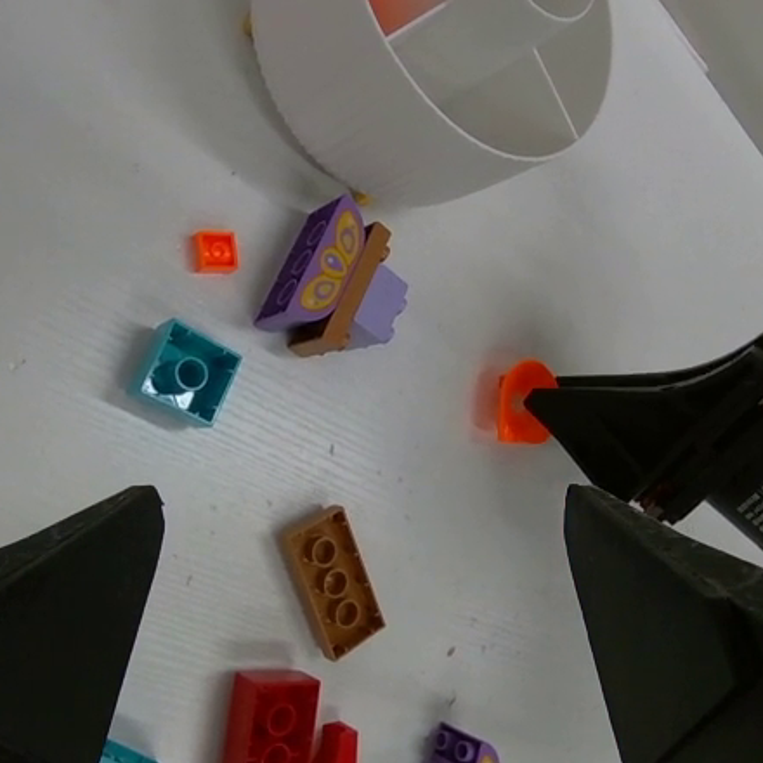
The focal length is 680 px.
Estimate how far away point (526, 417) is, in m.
0.379
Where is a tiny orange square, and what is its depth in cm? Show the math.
Pixel: (215, 252)
Endpoints: (189, 252), (236, 252)
Size in pixels = 236 − 189 = 47 px
Real size ≈ 1.9 cm
Depth = focal length × real size ÷ size in pixels = 680 × 1.9 ÷ 47 = 27.5 cm
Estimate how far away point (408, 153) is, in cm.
27.2
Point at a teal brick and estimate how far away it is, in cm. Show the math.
Pixel: (186, 370)
Endpoints: (146, 352), (226, 392)
Size in pixels = √((226 − 146)² + (392 − 352)²) = 89 px
Real size ≈ 3.4 cm
Depth = focal length × real size ÷ size in pixels = 680 × 3.4 ÷ 89 = 26.0 cm
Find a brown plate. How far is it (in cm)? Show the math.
Pixel: (333, 581)
Endpoints: (306, 513), (356, 647)
Size in pixels = √((356 − 306)² + (647 − 513)²) = 143 px
Real size ≈ 6.8 cm
Depth = focal length × real size ÷ size in pixels = 680 × 6.8 ÷ 143 = 32.3 cm
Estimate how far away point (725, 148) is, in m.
0.561
